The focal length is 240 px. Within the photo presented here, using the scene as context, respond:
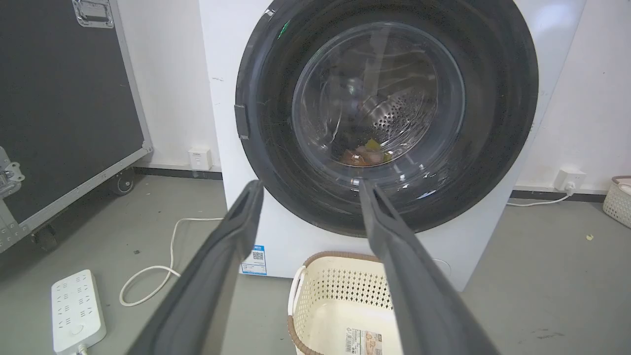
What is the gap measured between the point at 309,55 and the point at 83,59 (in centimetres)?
86.6

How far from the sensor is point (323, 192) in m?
0.496

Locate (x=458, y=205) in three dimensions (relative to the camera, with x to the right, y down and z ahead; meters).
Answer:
(0.272, 0.064, 0.452)

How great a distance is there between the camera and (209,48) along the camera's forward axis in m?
0.412

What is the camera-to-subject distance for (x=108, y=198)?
1.036 meters

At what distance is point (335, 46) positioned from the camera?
404 millimetres

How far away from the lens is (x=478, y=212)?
51.1cm

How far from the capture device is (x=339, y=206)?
49.3cm

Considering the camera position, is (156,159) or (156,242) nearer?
(156,242)

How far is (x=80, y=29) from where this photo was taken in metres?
0.742

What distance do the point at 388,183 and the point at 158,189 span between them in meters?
1.069

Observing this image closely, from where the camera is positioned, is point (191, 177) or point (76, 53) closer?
point (76, 53)

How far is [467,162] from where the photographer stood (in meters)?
0.425

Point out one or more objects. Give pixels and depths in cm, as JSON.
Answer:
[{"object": "door", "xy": [384, 113], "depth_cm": 47.2}, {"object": "black wheeled case", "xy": [63, 98], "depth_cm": 71.6}]

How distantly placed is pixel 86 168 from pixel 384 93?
100.9 cm

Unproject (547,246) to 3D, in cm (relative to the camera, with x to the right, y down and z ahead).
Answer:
(82.7, 26.4, 81.6)

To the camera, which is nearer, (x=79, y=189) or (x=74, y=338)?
(x=74, y=338)

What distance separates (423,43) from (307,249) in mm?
497
